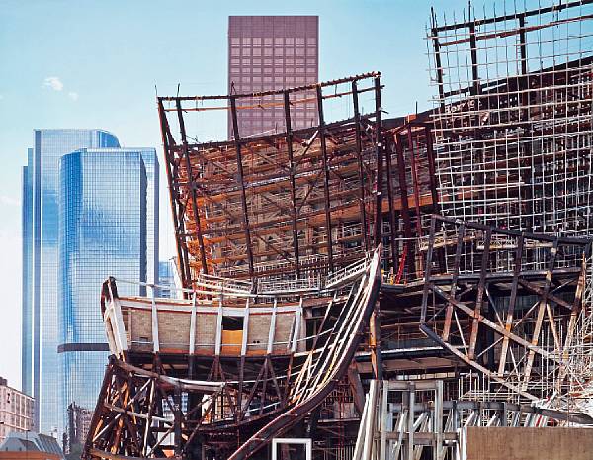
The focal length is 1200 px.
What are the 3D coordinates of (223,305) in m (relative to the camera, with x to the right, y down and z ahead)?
(-4.27, 4.42, 70.75)

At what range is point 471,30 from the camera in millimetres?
69375

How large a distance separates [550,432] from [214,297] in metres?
43.5

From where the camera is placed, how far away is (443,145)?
67375mm

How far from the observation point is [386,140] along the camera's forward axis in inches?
2859

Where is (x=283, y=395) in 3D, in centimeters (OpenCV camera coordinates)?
(-75, 928, 6762)

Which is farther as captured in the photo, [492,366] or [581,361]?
[492,366]

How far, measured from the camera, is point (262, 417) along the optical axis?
6512 centimetres

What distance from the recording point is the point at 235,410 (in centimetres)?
6812

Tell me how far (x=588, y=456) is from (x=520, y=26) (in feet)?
127

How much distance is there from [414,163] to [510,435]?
37098 mm

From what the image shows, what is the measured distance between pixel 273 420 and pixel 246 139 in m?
20.1

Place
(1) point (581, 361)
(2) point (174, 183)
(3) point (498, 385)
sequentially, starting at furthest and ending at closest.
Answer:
(2) point (174, 183) > (3) point (498, 385) > (1) point (581, 361)

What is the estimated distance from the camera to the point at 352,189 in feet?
249

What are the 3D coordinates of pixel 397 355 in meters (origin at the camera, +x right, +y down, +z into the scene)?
(5.77, 7.15, 68.50)

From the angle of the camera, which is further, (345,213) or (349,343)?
(345,213)

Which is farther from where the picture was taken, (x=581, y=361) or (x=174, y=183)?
(x=174, y=183)

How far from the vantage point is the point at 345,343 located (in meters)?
65.1

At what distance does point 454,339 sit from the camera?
69.2 m

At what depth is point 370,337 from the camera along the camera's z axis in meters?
68.3

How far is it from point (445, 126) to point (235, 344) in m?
18.1

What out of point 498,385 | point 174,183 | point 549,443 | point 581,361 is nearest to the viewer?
point 549,443

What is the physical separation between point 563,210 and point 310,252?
20.7 metres
